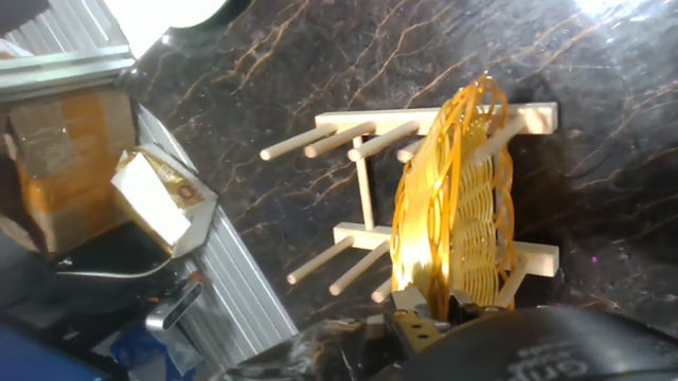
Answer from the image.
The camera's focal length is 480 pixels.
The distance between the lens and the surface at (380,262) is 494 millimetres.
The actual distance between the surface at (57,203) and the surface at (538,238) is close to 526 millimetres.
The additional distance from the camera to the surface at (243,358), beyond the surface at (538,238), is 280 millimetres.
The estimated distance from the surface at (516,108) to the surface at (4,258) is 607 millimetres.
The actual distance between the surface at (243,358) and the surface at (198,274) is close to 137 millimetres.
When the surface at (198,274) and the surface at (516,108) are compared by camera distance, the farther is the surface at (198,274).
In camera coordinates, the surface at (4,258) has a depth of 586 millimetres.
